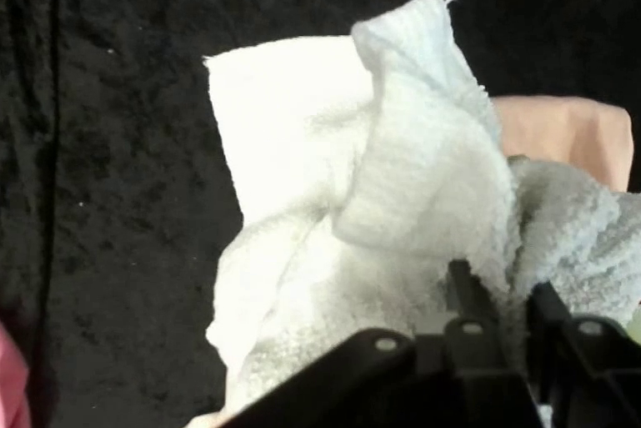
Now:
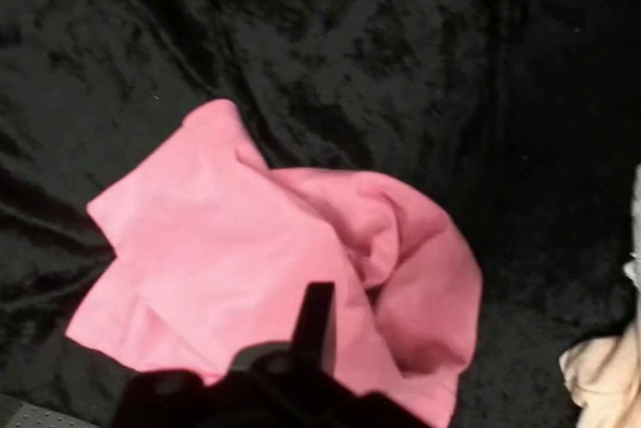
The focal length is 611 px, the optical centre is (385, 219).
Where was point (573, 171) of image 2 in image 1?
[144, 218]
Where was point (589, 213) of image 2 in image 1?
[173, 267]
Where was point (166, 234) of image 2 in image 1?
out of view
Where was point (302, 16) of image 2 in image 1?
out of view
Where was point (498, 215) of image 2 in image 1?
[64, 279]
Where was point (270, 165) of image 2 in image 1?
out of view
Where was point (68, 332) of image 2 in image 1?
out of view
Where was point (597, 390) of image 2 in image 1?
out of view
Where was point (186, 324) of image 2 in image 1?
out of view
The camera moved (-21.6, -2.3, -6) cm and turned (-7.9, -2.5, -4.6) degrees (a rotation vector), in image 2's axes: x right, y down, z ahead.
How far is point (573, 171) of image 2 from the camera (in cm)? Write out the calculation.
Match in image 1: (144, 218)
Lens distortion: small
Corrected for the turn = (144, 218) rotated by (7.9, 2.5, 4.6) degrees = (176, 116)
Disparity in x = 176 − 573 = -397 px
Pixels from centre = 176 − 385 = -209 px
Depth = (focal length × move right − pixels from centre × move ahead) / disparity = (611 × (-21.6) − (-209) × (-6)) / (-397) = (-13197.6 − 1254) / (-397) = -14451.6 / (-397) = 36.4 cm
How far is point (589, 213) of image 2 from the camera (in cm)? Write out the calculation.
Match in image 1: (173, 267)
Lens distortion: small
Corrected for the turn = (173, 267) rotated by (7.9, 2.5, 4.6) degrees = (203, 167)
Disparity in x = 203 − 589 = -386 px
Pixels from centre = 203 − 385 = -182 px
Depth = (focal length × move right − pixels from centre × move ahead) / disparity = (611 × (-21.6) − (-182) × (-6)) / (-386) = (-13197.6 − 1092) / (-386) = -14289.6 / (-386) = 37.0 cm
